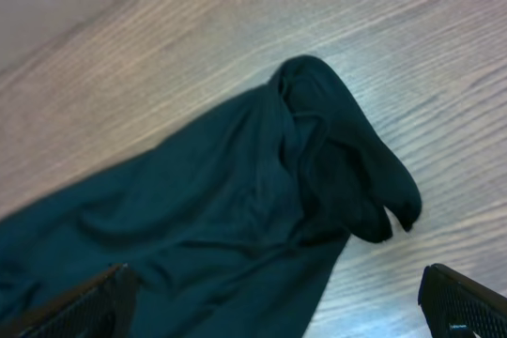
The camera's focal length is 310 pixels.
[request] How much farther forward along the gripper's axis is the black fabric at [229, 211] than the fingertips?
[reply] Approx. 199 millimeters.
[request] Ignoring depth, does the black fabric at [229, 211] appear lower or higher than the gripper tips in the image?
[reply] Higher.
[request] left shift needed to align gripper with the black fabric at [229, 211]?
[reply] yes
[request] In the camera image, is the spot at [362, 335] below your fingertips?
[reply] Yes.
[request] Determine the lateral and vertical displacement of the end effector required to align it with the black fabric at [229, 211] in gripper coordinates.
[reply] Left by 52 millimeters; down by 103 millimeters.
